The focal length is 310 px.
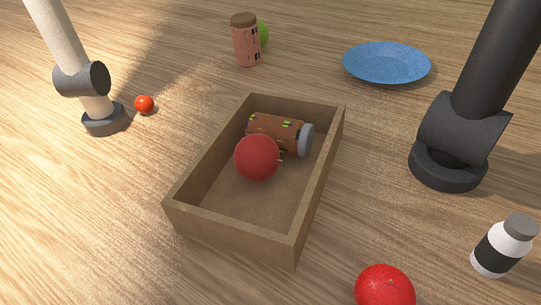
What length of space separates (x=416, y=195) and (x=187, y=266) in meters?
0.376

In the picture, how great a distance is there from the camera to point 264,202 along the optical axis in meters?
0.511

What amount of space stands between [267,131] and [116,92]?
479 millimetres

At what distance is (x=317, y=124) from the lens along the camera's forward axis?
1.995 feet

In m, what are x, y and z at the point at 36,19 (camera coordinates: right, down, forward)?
(-0.396, -0.225, 0.519)

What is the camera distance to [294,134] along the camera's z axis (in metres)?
0.532

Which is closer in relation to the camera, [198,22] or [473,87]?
[473,87]

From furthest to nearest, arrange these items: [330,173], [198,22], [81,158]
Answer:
[198,22]
[81,158]
[330,173]

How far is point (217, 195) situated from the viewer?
530mm

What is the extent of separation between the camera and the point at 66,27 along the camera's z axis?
544 mm

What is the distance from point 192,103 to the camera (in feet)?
2.406

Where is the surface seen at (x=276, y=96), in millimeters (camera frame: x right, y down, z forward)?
(12, -109, 598)

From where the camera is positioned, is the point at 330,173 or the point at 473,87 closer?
the point at 473,87

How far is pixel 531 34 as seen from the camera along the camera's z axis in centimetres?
36.1

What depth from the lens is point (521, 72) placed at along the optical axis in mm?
392

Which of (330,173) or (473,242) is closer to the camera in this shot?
(473,242)

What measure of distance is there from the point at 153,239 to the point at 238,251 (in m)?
0.139

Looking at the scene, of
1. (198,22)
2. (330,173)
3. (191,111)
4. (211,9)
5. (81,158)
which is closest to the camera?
(330,173)

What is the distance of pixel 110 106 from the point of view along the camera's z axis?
664 mm

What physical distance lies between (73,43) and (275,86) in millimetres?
422

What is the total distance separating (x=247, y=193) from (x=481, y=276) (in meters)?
0.353

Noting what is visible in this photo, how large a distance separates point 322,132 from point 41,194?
0.540m

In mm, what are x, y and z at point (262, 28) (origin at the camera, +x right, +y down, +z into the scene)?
(-23, -345, 855)
